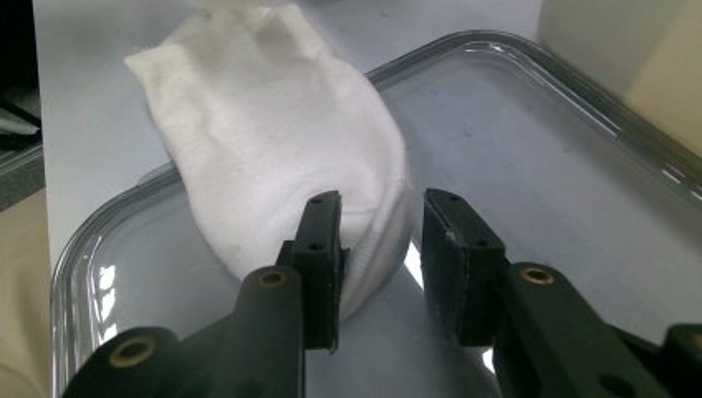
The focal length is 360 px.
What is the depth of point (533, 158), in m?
0.125
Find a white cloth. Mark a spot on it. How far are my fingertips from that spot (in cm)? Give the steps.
Where the fingertips would meet: pixel (378, 226), depth ≈ 11.2 cm
White cloth: pixel (277, 123), depth ≈ 13.0 cm
Forward = object depth − fingertip depth = 13.0 − 11.2 = 1.8 cm
Right of the fingertips ≈ -3.5 cm
Down from the fingertips ≈ -3.6 cm
Total distance = √(forward² + right² + down²) = √(1.8² + (-3.5)² + (-3.6)²) = 5.3 cm
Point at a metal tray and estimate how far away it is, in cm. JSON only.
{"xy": [520, 136], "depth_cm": 13.0}
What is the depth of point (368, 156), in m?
0.111
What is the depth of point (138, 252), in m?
0.128
